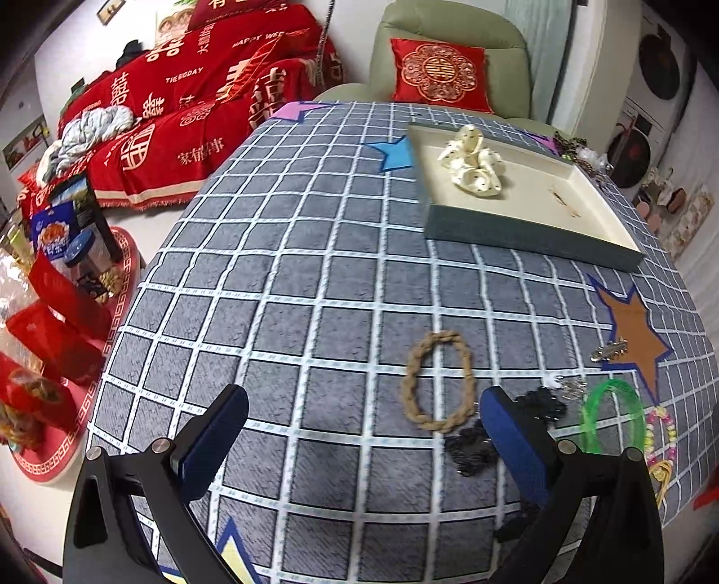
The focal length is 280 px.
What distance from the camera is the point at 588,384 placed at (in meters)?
0.15

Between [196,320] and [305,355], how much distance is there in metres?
0.09

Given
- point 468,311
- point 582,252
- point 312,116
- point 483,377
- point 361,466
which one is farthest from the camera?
point 312,116

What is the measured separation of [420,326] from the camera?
0.17 meters

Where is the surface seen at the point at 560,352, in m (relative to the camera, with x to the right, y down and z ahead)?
(0.145, 0.033, 0.164)

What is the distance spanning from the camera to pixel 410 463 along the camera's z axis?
0.13m

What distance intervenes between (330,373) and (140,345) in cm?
14.7

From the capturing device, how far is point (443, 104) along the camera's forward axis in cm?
83.2

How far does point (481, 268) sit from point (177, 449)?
8.61 inches

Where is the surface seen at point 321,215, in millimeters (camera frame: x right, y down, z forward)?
(-37, -81, 234)

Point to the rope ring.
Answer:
(438, 379)

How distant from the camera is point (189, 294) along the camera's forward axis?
0.18 metres

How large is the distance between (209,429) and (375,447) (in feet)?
0.29

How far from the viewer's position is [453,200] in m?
0.25

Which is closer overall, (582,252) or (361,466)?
(361,466)

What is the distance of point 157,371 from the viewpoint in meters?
0.15

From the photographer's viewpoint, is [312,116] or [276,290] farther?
[312,116]

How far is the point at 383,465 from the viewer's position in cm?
12.8
